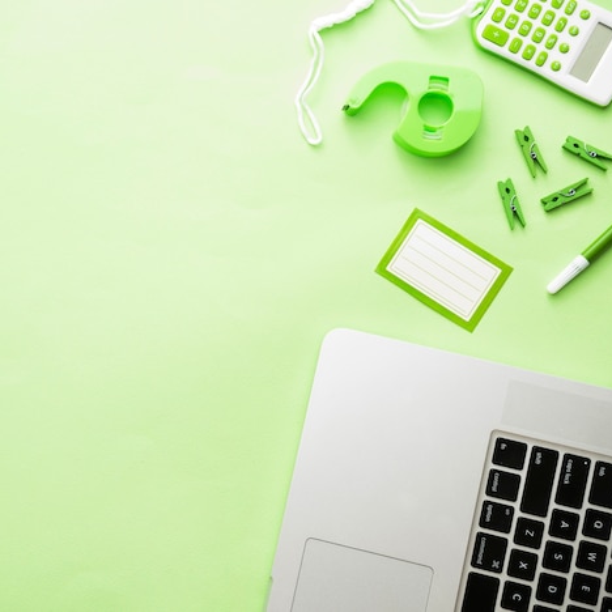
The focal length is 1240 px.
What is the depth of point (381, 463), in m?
0.706
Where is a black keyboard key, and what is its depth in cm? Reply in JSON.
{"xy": [539, 481], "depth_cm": 69.8}
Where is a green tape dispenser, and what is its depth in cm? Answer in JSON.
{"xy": [428, 105], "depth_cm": 75.5}
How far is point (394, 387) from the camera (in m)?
0.710
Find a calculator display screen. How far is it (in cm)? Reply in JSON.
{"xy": [593, 52], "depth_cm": 74.5}
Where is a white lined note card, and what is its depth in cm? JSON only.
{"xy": [443, 270], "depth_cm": 73.8}
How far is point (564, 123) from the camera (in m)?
0.748
